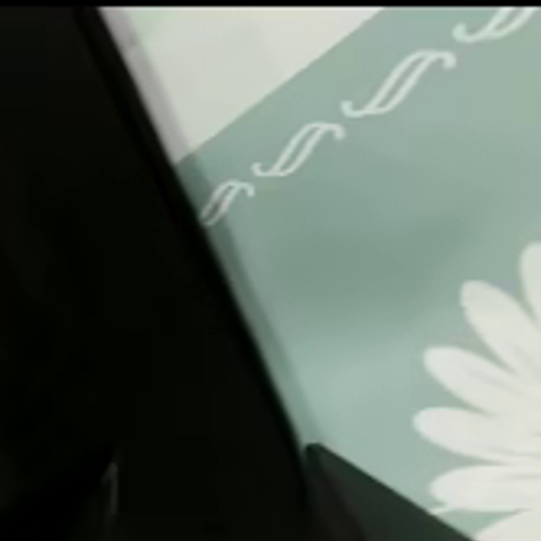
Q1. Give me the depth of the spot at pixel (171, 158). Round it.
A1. 0.25 metres

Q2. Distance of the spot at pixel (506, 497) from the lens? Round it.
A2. 0.22 metres

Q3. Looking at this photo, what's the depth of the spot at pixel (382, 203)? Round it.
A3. 0.22 metres

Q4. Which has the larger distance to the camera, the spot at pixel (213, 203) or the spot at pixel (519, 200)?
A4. the spot at pixel (213, 203)

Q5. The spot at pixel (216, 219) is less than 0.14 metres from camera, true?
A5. no

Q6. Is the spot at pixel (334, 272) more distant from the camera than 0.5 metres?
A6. no

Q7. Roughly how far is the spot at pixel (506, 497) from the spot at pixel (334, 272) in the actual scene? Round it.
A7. 0.08 metres

